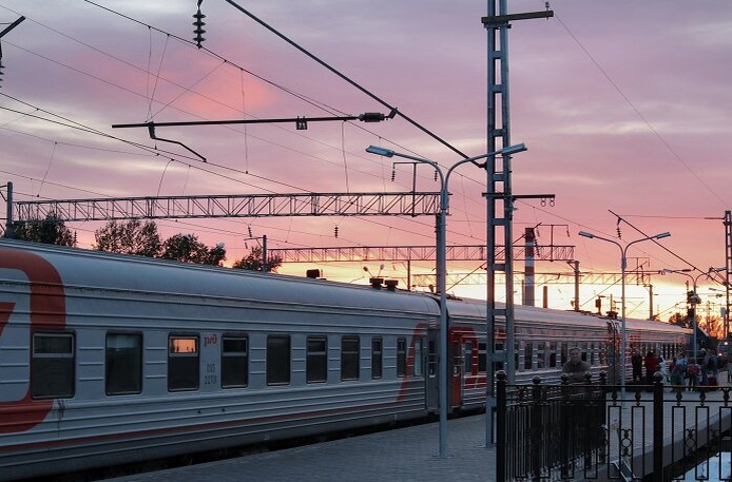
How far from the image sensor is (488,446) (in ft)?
76.1

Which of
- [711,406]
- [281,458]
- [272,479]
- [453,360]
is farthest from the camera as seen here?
[453,360]

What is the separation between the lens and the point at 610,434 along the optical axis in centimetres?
1549

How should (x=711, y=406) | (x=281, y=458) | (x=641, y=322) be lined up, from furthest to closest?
1. (x=641, y=322)
2. (x=281, y=458)
3. (x=711, y=406)

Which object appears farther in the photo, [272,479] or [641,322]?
[641,322]

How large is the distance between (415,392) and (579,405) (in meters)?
15.3

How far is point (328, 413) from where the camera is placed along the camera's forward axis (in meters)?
25.4

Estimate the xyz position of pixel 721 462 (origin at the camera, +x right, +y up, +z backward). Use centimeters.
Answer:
(437, -272, -1497)

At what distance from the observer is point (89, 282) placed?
1754 centimetres

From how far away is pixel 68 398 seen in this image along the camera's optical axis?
668 inches

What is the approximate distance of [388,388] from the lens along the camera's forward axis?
28.7 meters

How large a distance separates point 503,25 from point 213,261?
172ft

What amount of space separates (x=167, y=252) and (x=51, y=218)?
26.5m

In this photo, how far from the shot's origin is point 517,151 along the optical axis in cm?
2295

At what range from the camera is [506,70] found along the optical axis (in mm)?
23637

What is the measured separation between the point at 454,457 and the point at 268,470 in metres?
3.86

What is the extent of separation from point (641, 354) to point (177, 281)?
4767 centimetres

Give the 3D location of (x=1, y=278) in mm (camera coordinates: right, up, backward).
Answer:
(-4609, -483, -15787)

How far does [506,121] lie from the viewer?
23456 millimetres

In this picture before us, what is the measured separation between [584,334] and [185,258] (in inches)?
1148

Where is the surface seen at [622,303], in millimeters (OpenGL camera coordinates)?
(10982, -2658, -52413)

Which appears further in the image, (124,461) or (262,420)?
(262,420)
